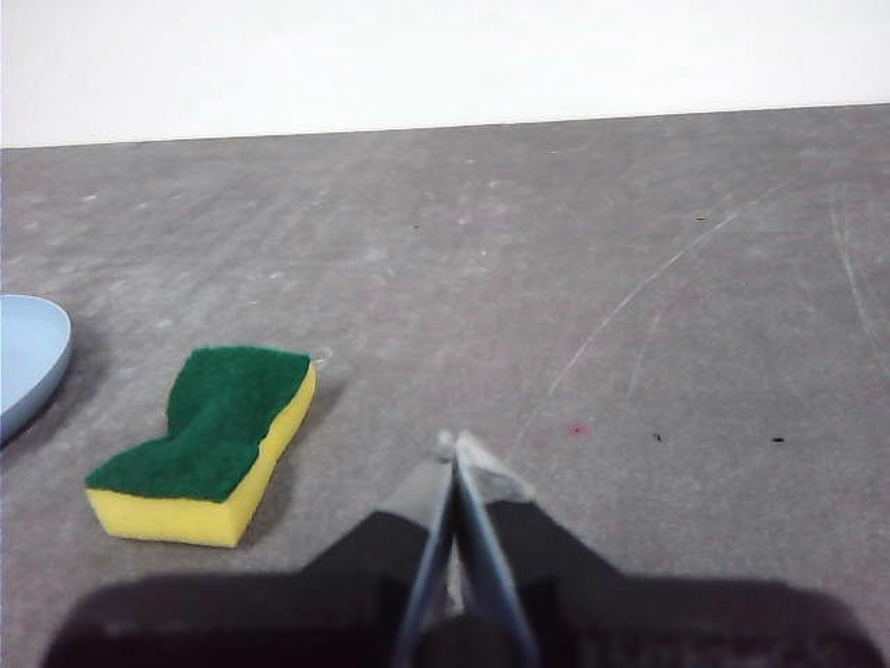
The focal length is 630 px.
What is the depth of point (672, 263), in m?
0.43
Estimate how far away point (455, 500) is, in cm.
11.4
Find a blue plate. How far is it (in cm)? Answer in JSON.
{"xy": [35, 326], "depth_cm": 40.6}
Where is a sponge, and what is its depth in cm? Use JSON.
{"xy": [189, 486], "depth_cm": 25.3}
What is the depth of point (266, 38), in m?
0.73
